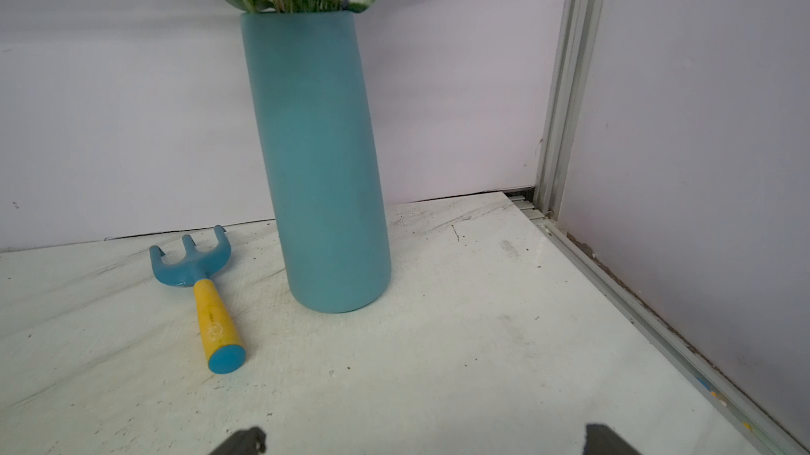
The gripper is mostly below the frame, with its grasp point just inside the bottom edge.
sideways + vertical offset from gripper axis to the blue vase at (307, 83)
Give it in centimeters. 7.1cm left, 8.2cm up.
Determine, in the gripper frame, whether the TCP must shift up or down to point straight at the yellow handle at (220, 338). Down.
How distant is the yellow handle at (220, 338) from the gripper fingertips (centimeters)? Around 21.8cm.
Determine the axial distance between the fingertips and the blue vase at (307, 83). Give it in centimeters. Around 17.2cm.
